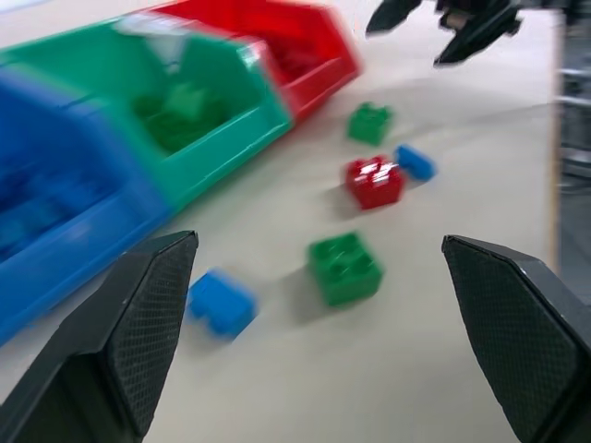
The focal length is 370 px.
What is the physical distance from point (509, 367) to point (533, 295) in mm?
16

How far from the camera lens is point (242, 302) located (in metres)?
0.182

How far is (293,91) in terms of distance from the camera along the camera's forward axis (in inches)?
11.52

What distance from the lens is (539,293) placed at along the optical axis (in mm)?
66

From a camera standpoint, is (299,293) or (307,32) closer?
(299,293)

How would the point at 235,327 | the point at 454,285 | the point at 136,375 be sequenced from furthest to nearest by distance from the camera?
1. the point at 235,327
2. the point at 454,285
3. the point at 136,375

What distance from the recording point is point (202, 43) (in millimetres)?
289

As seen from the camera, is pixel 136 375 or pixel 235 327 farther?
pixel 235 327

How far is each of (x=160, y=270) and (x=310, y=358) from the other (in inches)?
4.44

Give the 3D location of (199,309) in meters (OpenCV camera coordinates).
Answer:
(-0.048, 0.043, 0.182)

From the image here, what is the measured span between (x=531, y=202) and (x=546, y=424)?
22.3cm

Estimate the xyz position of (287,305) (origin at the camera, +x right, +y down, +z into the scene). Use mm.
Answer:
(-4, 43, 191)

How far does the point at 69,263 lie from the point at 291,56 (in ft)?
0.976

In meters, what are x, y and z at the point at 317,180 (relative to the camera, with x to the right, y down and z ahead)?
(0.016, -0.031, 0.268)

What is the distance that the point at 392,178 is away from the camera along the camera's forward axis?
244mm

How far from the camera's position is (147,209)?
0.198 metres

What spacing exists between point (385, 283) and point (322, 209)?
0.070m

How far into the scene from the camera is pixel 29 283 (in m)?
0.158

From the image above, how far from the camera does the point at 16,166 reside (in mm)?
254

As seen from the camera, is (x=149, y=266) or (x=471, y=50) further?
(x=471, y=50)

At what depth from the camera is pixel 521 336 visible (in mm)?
69

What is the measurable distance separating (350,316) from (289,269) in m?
0.044

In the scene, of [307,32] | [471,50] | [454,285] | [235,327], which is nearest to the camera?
[454,285]
